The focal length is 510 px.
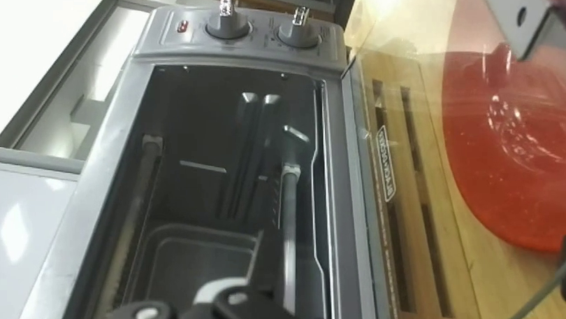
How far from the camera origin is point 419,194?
0.333m

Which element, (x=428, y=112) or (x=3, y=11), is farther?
(x=3, y=11)

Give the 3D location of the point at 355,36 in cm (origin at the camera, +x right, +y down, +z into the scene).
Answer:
(10.3, -17.4, 73.1)

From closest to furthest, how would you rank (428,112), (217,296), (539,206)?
1. (217,296)
2. (539,206)
3. (428,112)

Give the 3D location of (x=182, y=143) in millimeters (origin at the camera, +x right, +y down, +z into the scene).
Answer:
(-92, -15, 484)

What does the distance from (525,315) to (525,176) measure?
67mm

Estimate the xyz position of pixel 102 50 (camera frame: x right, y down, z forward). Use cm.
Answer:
(-156.4, -94.4, 472.0)

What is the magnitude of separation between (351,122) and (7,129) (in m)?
3.547

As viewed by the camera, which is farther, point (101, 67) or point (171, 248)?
point (101, 67)

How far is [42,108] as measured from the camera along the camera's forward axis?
388.3 centimetres

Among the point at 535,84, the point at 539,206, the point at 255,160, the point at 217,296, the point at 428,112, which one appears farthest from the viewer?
the point at 255,160

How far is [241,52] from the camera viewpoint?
1.400 feet

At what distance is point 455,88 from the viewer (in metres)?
0.315

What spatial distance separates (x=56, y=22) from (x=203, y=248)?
449.5 centimetres

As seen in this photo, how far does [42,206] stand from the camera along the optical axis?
91.5 cm

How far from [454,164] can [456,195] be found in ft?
0.177

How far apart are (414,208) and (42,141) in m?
3.882

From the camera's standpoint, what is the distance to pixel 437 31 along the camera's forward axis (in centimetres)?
42.0

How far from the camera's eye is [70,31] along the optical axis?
4557mm

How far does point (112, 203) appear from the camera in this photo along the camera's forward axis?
32.7 cm

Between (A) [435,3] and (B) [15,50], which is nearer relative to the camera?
(A) [435,3]

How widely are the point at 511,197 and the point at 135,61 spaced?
31.8cm

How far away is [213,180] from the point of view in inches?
20.22
